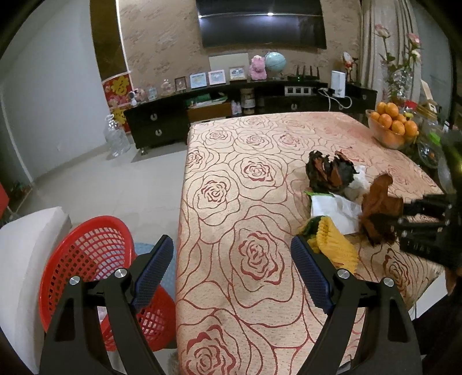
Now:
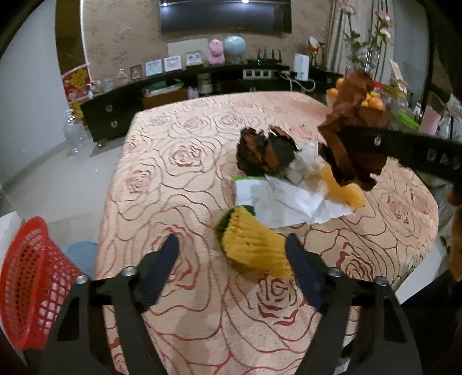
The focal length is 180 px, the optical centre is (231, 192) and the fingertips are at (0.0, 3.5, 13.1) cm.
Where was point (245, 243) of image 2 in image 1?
[333, 244]
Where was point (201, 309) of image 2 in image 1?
[286, 300]
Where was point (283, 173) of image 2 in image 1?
[343, 191]
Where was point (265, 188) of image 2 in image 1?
[332, 203]
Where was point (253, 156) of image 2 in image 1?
[319, 175]
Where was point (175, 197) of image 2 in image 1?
[255, 207]
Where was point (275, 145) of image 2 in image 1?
[340, 168]
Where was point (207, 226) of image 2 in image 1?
[287, 233]
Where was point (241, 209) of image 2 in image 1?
[326, 218]
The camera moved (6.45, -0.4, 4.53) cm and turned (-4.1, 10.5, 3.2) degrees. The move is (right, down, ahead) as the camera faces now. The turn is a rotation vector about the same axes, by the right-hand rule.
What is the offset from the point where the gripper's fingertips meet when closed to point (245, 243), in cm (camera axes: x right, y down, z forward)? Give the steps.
In image 1: (333, 244)
Lens distortion: too large to triangulate
Depth by eye ≈ 13.1 cm
Right of the camera = (x − centre x) × depth / focal length = (245 − 231) × 13.1 / 180 = 1.0 cm
Down from the camera = (y − centre y) × depth / focal length = (243 − 192) × 13.1 / 180 = 3.7 cm
Offset = (right, down, depth) − fingertips = (1.0, 3.7, 13.1) − (0.0, 3.5, 13.1) = (1.0, 0.2, 0.0) cm
Would closing now pinch that exact spot? yes
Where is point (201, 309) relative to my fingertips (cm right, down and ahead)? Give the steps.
In image 1: (286, 300)
Lens distortion: too large to triangulate
Depth by eye ≈ 14.1 cm
Right of the camera ≈ -2.7 cm
Down from the camera ≈ 11.0 cm
Offset = (right, down, depth) − fingertips = (-2.7, 11.0, 14.1) − (0.0, 3.5, 13.1) = (-2.7, 7.5, 1.0) cm
Would closing now pinch that exact spot? no
